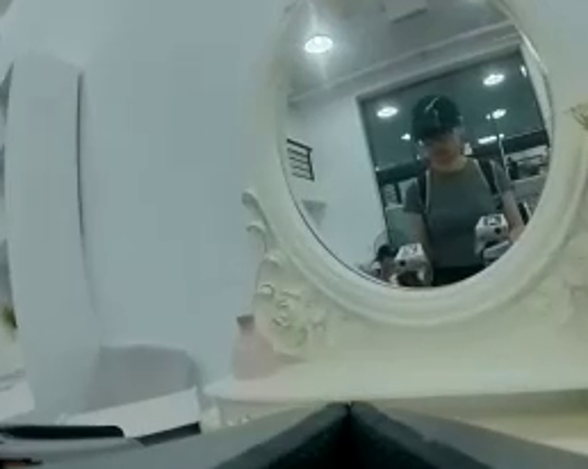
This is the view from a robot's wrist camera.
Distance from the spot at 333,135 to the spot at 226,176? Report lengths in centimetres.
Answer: 25.9 centimetres
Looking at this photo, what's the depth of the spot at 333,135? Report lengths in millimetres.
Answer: 586 millimetres
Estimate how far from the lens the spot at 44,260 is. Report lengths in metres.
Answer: 0.972 metres
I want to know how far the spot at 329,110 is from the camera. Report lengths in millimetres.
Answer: 589 millimetres
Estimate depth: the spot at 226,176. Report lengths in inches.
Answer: 28.6 inches
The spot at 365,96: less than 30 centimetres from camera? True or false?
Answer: false
